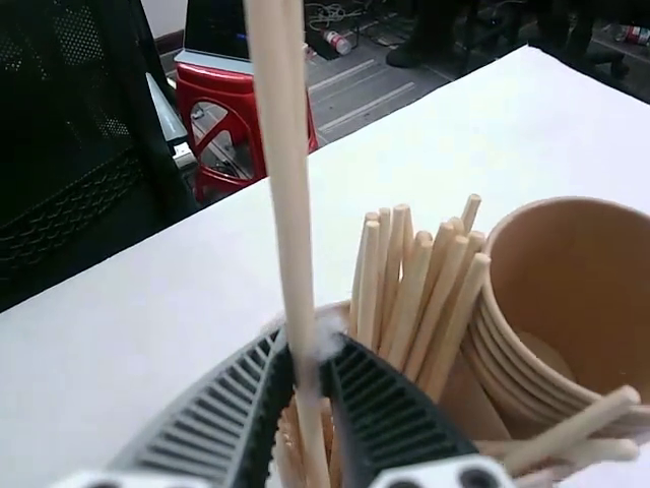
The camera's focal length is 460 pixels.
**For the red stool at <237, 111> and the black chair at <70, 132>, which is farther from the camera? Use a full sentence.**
In terms of distance to the camera, between the red stool at <237, 111> and the black chair at <70, 132> the larger belongs to the red stool.

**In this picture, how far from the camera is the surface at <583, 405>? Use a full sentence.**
The picture puts the surface at <583, 405> at a depth of 12.0 cm.

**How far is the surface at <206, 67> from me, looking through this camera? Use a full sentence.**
The surface at <206, 67> lies at roughly 111.5 cm from the camera.

